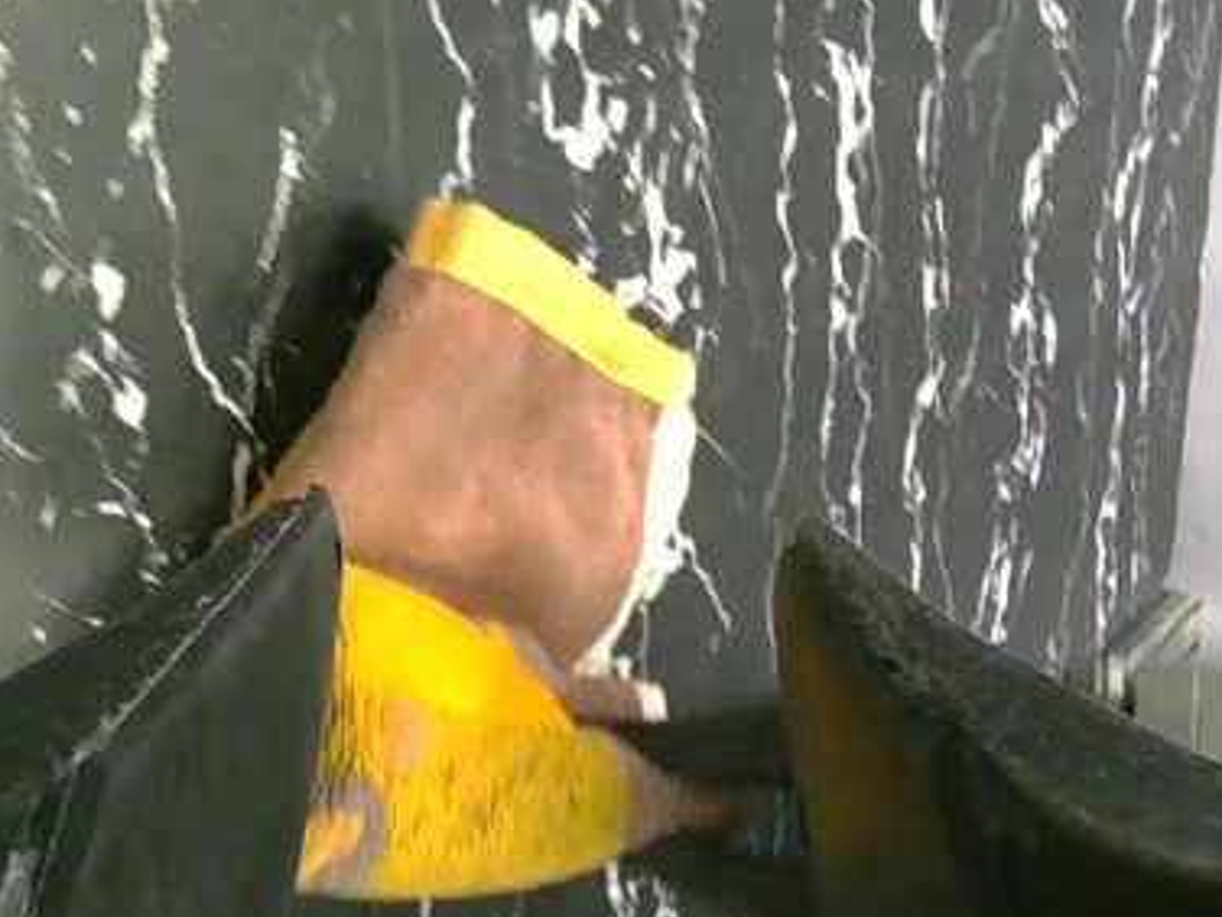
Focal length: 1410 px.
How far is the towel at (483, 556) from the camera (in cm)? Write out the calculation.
Actual span ≈ 13.5 cm
Opposite edges: (450, 204), (515, 890)
Span in the image = √((515 - 450)² + (890 - 204)²) = 689 px
Depth = focal length × actual span / span in the image = 1410 × 13.5 / 689 = 27.6 cm
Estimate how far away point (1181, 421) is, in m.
0.785
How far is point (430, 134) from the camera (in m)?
0.301
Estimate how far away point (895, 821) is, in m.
0.085
